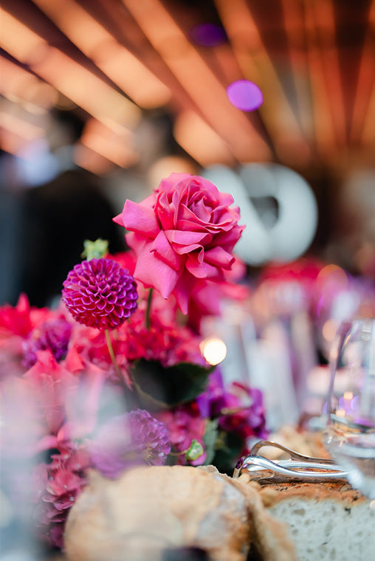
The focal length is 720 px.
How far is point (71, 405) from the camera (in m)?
0.551
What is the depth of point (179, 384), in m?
0.606
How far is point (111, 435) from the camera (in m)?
0.531
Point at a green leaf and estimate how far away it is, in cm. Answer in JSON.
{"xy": [168, 382], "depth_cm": 60.3}
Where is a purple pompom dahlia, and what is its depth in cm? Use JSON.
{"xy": [129, 443], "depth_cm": 52.7}
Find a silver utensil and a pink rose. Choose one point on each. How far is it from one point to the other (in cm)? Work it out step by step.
Silver utensil: pixel (288, 466), depth ≈ 54.4 cm
Pink rose: pixel (181, 235), depth ≈ 55.2 cm
Difference across the image ≈ 19.1 cm
Depth difference = 55.2 - 54.4 = 0.8 cm
Distance = sqrt(difference across the image^2 + depth difference^2) = sqrt(19.1^2 + 0.8^2) = 19.1 cm
